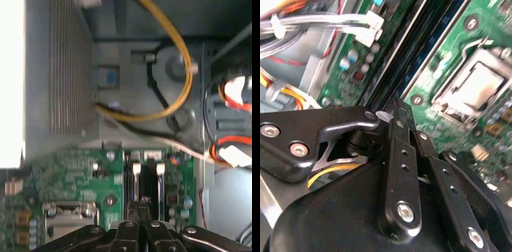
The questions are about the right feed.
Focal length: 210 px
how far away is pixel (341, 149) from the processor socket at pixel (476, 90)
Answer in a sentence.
It comes to 133 millimeters.

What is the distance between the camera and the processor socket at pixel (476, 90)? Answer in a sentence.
The depth is 184 millimeters.

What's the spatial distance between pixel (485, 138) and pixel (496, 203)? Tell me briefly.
~134 millimeters

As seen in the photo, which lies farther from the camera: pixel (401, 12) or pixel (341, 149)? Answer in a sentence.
Pixel (401, 12) is the more distant one.

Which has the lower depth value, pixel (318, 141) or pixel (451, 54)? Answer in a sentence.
Pretty sure it's pixel (318, 141).

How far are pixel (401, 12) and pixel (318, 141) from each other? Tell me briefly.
Estimated: 122 millimeters.

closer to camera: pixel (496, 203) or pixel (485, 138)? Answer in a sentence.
Pixel (496, 203) is the nearer one.

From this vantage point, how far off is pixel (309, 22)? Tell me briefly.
Estimated at 111 millimeters.

